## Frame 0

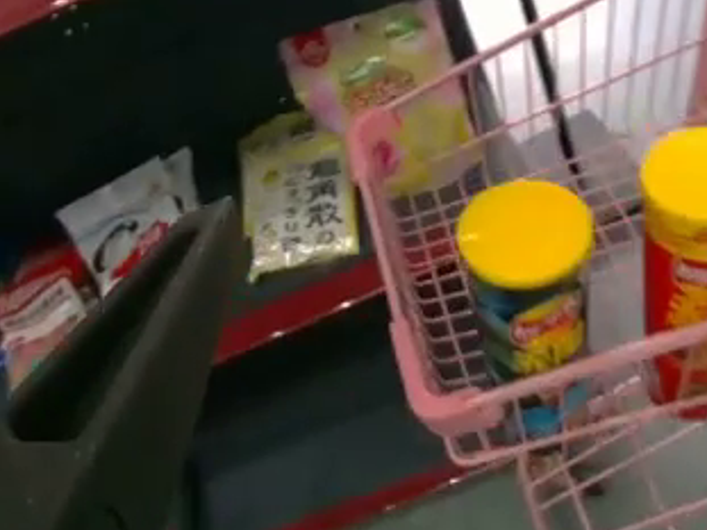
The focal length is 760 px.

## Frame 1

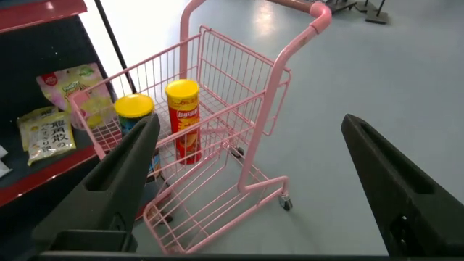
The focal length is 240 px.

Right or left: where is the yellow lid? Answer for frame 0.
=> Right
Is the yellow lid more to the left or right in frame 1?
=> Left
